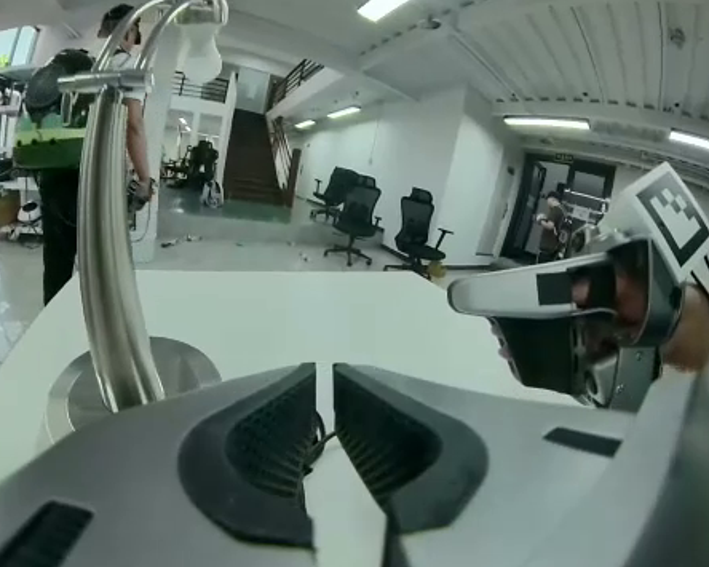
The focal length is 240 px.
The Euclidean distance from the desk lamp at 110,275 to the spot at pixel 222,277 measures 337 millimeters.
The Euclidean distance from the spot at pixel 460,377 to the spot at pixel 301,117 measures 6385 millimeters.
The Euclidean distance from the spot at pixel 139,278 to the spot at pixel 155,79 measures 3034 millimeters.
The Euclidean distance from the spot at pixel 336,80 to the spot at pixel 192,291 measures 4329 millimeters.
The desk lamp at 110,275 appears at a camera distance of 93 millimeters.
The offset in depth of the spot at pixel 336,80 relative to the spot at pixel 139,278 is 2800 millimeters.
